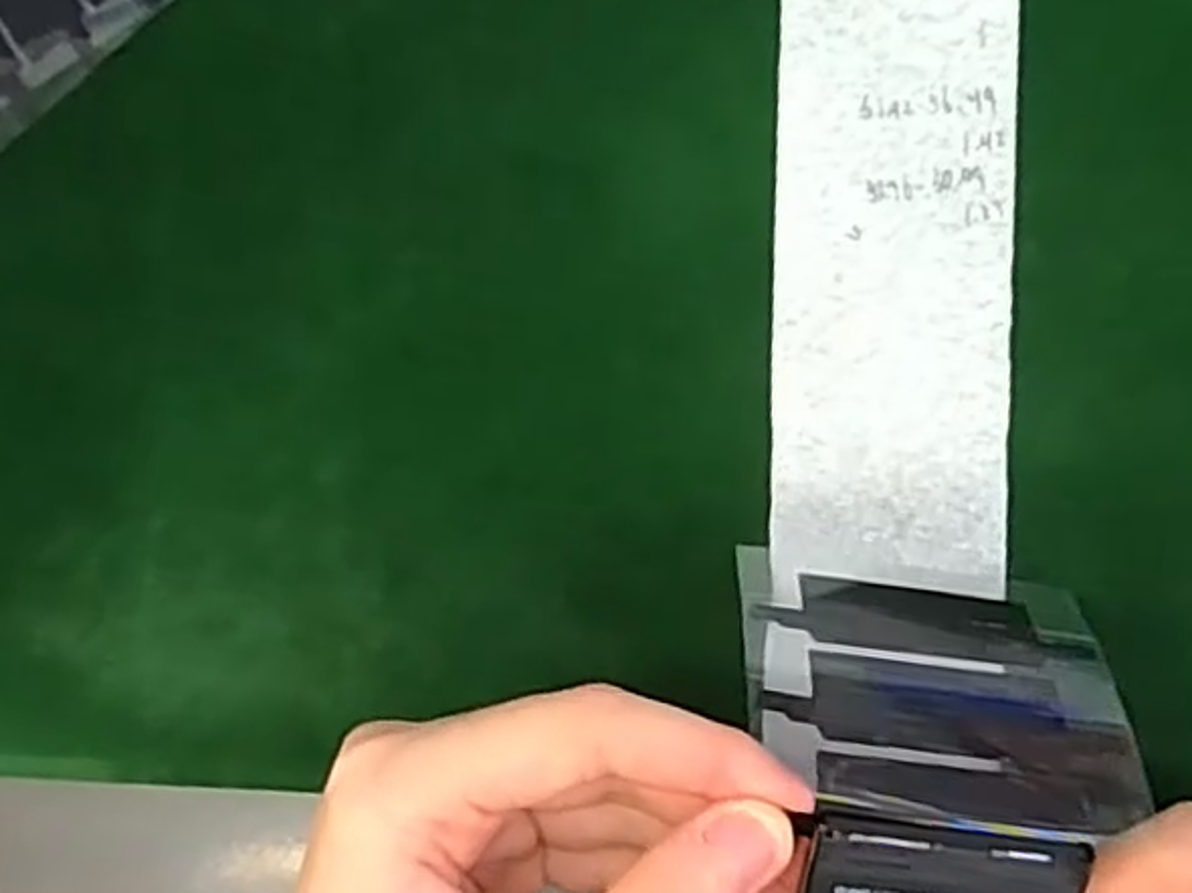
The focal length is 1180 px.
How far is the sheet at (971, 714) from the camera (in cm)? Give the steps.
Endpoints: (746, 687), (1138, 743)
True size ≈ 6.8 cm
Size in the image = √((1138 - 746)² + (743 - 687)²) = 396 px
Distance from the camera = focal length · true size / size in the image = 1180 · 6.8 / 396 = 20.3 cm
